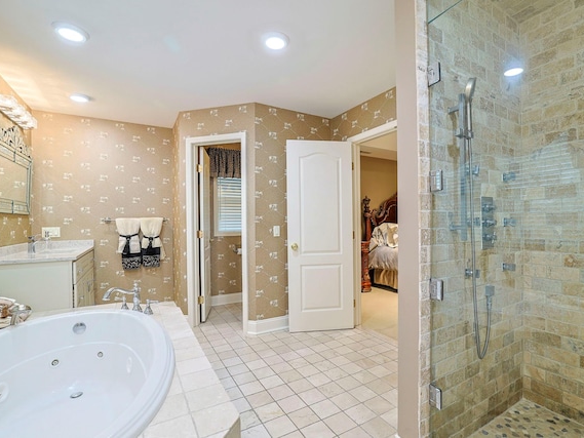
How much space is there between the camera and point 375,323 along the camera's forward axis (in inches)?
132

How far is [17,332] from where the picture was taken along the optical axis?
1851mm

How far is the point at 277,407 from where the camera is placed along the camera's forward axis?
1.87m

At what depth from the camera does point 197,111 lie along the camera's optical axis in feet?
11.1

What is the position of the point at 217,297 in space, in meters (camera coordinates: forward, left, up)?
(4.35, 1.09, -1.16)

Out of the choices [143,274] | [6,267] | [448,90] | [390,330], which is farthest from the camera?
[143,274]

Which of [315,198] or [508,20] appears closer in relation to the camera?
[508,20]

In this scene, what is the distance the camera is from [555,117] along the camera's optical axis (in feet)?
5.28

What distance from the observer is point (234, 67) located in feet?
8.06

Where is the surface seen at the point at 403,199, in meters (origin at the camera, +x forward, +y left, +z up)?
(1.47, -0.58, 0.10)

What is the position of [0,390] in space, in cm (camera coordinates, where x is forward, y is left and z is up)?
(168, 159, -94)

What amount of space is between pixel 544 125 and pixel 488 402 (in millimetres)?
1646

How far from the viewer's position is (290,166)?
316 centimetres

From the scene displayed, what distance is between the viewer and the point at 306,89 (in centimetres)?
285

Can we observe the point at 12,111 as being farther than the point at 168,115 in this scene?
No

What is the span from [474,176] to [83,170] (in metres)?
4.10

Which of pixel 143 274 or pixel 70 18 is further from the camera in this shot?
pixel 143 274

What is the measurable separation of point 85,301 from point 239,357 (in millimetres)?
1753

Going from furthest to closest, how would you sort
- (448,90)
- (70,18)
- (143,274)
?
(143,274)
(70,18)
(448,90)

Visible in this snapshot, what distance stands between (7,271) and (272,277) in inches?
86.1

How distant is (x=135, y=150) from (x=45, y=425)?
306 cm

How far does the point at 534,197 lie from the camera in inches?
63.7

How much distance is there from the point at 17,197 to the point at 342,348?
11.4 feet
